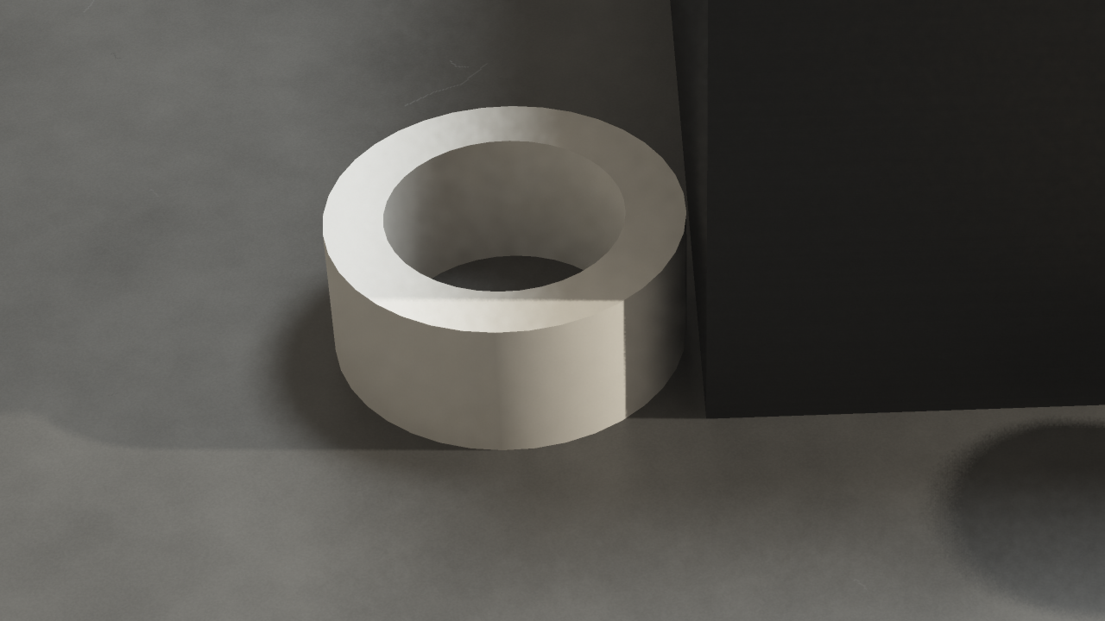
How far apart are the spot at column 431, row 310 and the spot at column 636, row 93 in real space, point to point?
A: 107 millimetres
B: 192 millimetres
B: 192 millimetres
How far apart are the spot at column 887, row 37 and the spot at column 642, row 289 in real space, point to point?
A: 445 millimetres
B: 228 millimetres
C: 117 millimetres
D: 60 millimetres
C: 117 millimetres
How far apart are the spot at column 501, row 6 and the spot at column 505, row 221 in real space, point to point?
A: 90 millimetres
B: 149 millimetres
B: 149 millimetres
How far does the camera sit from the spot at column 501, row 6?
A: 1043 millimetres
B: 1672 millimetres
A: 1043 millimetres
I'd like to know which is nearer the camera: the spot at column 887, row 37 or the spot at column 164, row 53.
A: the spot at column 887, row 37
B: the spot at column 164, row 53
A: the spot at column 887, row 37
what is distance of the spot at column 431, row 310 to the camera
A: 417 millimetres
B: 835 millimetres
B: 835 millimetres
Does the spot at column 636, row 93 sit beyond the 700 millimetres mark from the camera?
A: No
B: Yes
B: Yes
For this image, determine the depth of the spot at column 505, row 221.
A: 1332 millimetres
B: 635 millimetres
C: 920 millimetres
C: 920 millimetres
